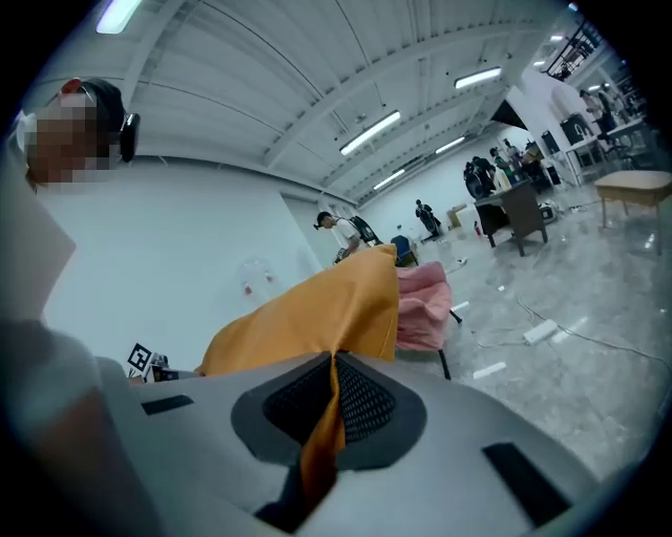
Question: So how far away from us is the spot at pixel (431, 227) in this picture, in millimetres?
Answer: I'd say 4712 millimetres.

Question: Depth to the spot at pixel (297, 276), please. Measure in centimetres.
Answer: The depth is 187.5 centimetres.

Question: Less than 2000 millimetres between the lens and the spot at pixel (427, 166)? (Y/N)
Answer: N

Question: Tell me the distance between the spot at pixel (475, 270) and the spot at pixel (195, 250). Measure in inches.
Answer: I get 117.3 inches.

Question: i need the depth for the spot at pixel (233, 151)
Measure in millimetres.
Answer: The spot at pixel (233, 151) sits about 1522 millimetres away.

